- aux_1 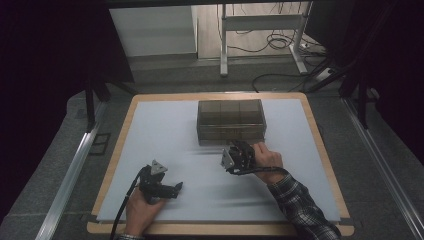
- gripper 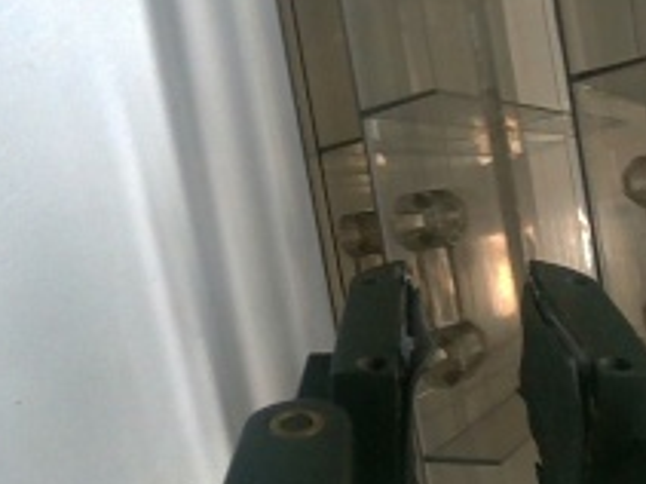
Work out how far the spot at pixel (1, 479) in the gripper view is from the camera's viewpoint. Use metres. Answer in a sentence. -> From where the picture was taken, the spot at pixel (1, 479) in the gripper view is about 0.113 meters away.
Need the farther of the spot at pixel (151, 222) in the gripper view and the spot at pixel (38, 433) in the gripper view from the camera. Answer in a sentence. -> Of the spot at pixel (151, 222) in the gripper view and the spot at pixel (38, 433) in the gripper view, the one sitting further away is the spot at pixel (151, 222) in the gripper view.
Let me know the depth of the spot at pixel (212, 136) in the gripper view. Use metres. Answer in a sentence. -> Measured from the camera, the spot at pixel (212, 136) in the gripper view is 0.156 meters away.
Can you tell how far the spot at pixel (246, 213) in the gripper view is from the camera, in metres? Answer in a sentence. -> The range from the camera to the spot at pixel (246, 213) in the gripper view is 0.159 meters.
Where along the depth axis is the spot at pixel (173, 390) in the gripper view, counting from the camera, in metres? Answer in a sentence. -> The spot at pixel (173, 390) in the gripper view lies at roughly 0.139 meters from the camera.
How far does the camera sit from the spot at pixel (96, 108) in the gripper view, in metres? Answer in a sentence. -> The distance between the lens and the spot at pixel (96, 108) in the gripper view is 0.136 meters.
